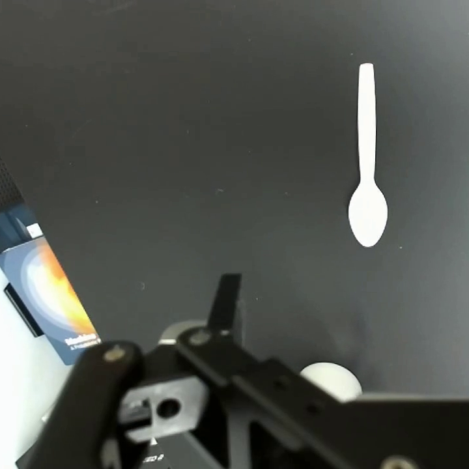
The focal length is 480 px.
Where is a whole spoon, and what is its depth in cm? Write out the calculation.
Position in the image: (368, 212)
Endpoints: (368, 63), (368, 247)
Size in the image = 247 - 63 = 184 px
True size ≈ 15.1 cm
Depth = focal length × true size / size in the image = 480 × 15.1 / 184 = 39.4 cm
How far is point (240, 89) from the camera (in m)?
0.396
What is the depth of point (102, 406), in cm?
9.1
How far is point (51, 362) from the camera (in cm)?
94.8
